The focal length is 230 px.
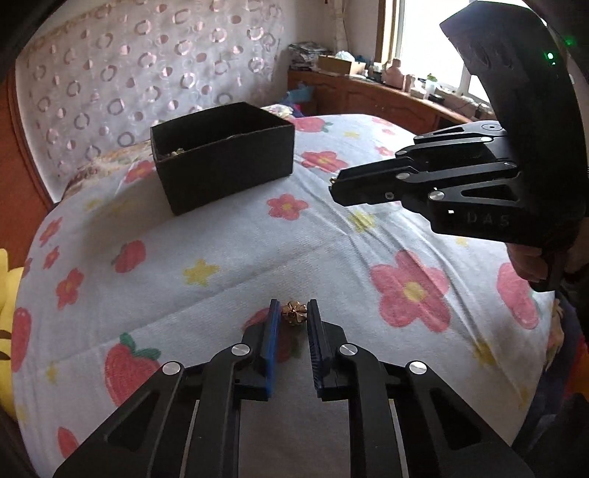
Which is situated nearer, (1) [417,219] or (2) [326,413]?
(2) [326,413]

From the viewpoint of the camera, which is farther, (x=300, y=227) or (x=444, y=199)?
(x=300, y=227)

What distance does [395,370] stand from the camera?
0.071m

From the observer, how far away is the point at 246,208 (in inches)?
7.51

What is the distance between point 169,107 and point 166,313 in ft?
6.632

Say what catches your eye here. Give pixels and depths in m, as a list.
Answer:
- wooden cabinet [387, 96]: 1.124 m
- black open box [221, 154]: 0.168 m
- small gold flower-shaped earring [293, 313]: 0.123 m

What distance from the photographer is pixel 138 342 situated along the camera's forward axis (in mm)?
109

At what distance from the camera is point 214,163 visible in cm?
16.8

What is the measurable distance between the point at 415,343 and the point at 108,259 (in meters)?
0.244

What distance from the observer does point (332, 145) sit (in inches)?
11.17

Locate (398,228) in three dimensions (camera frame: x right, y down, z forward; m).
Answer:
(0.089, -0.018, 0.180)

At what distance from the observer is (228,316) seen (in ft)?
0.416

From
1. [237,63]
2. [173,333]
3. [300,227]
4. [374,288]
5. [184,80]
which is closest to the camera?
[173,333]

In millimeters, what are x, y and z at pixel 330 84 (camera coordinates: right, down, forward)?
(287, -1323, 1441)

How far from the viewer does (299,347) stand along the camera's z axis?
11.6cm

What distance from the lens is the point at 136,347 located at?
0.107m

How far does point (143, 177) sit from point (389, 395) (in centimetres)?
31.7

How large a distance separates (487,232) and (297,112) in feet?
4.608
